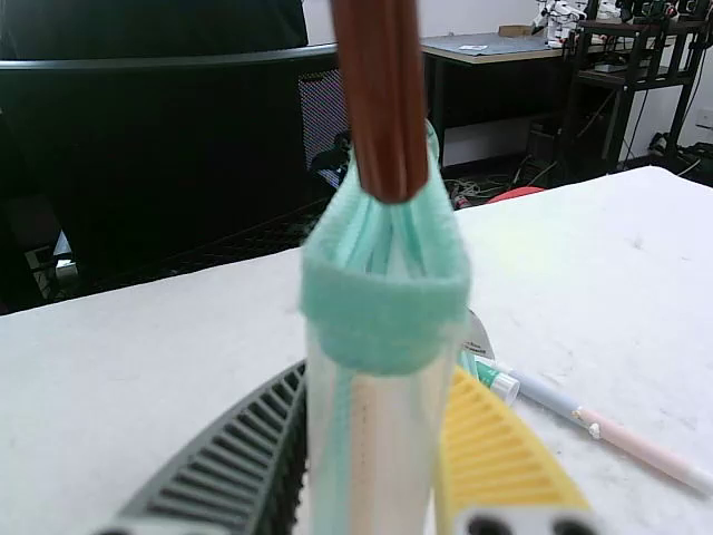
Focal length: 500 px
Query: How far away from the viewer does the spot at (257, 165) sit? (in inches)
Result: roughly 27.1 inches
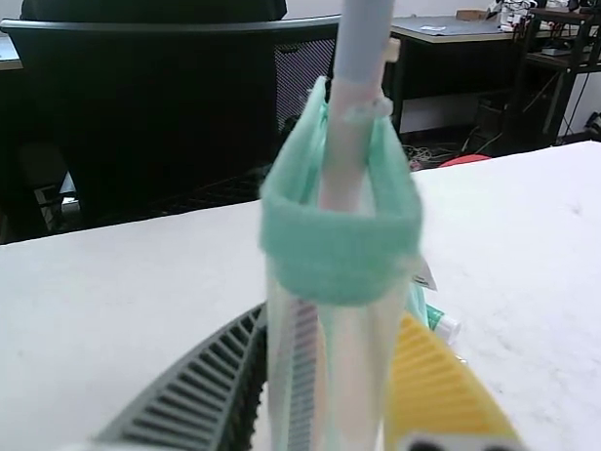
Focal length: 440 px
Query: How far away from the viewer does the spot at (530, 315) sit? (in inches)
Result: roughly 14.9 inches
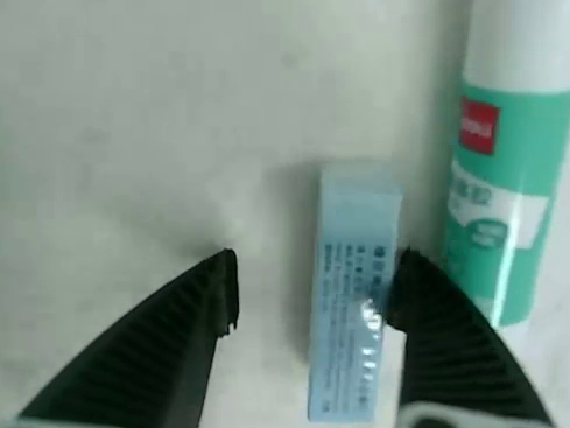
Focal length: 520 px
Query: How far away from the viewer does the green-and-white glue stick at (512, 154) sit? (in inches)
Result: roughly 4.8 inches
